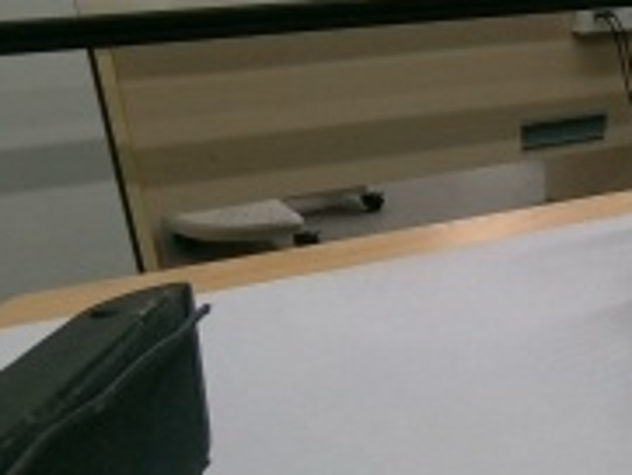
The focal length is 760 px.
The distance from the surface at column 567, row 117 to the surface at column 626, row 256 is 1.25 m.
Seen from the camera, the surface at column 148, row 103 lies at a depth of 1.44 m.
A string stretched from the surface at column 274, row 389 to the surface at column 148, row 103 would measure 1.15 m.
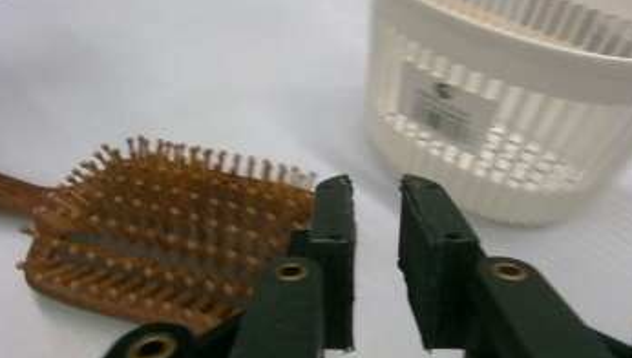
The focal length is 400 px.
The distance from the surface at column 189, row 136 to the surface at column 183, row 242 is 0.10 m.
Seen from the camera, the surface at column 605, row 77 lies at a depth of 0.13 m.
A string stretched from the surface at column 159, row 183 to the surface at column 210, row 86 would measure 0.13 m.
